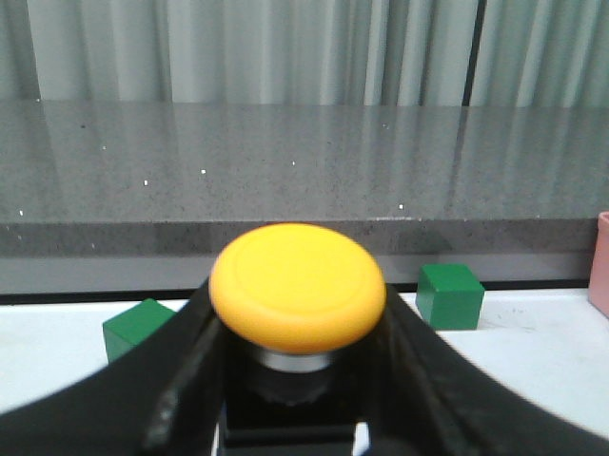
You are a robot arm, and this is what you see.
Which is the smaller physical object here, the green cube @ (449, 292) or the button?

the button

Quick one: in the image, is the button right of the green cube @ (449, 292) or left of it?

left

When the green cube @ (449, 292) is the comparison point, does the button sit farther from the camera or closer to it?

closer

